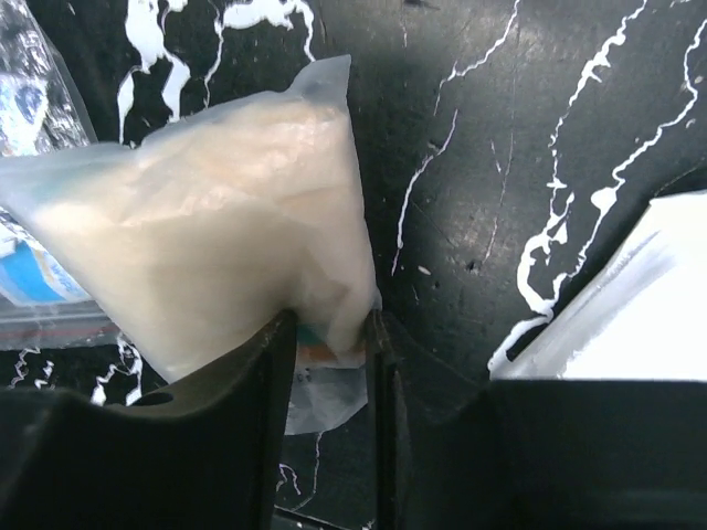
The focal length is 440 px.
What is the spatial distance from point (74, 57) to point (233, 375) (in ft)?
0.357

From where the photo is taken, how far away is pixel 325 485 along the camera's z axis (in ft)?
0.618

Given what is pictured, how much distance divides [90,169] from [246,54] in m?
0.053

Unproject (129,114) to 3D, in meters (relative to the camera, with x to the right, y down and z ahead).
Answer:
(-0.068, -0.047, 0.131)

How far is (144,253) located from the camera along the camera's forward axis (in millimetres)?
106

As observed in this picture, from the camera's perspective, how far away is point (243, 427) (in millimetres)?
66

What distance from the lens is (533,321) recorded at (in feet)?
0.481

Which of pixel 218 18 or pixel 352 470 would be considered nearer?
pixel 218 18

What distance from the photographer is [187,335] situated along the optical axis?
12.6 centimetres

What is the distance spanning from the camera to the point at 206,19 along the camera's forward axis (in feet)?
0.389

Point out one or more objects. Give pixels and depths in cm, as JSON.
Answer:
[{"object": "beige plastic bag", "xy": [221, 232], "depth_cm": 10.9}]

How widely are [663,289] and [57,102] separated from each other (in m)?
0.188

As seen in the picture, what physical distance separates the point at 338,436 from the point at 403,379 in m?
0.105

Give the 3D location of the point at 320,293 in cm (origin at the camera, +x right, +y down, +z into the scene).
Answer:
(-1.0, 0.7, 12.6)

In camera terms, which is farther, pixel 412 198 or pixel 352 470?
pixel 352 470

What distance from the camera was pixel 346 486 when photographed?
0.187 meters

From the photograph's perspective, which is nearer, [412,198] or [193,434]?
[193,434]

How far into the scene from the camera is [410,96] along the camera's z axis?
0.122 meters
